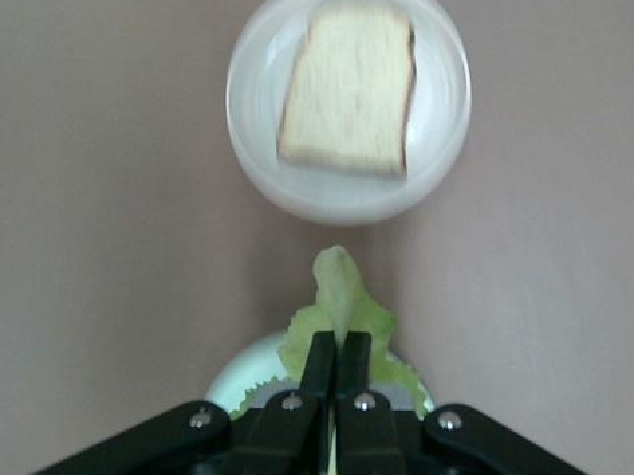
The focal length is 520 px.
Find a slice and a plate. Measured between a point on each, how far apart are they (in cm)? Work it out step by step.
Slice: at (353, 74), depth: about 42.4 cm
Plate: at (323, 195), depth: about 42.0 cm
Gap across the image: about 10.1 cm
Depth gap = 42.4 - 42.0 = 0.4 cm
Straight-line distance = sqrt(gap across the image^2 + depth gap^2) = sqrt(10.1^2 + 0.4^2) = 10.1 cm
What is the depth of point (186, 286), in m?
0.437
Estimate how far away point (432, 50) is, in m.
0.422
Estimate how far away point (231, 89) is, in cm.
42.6
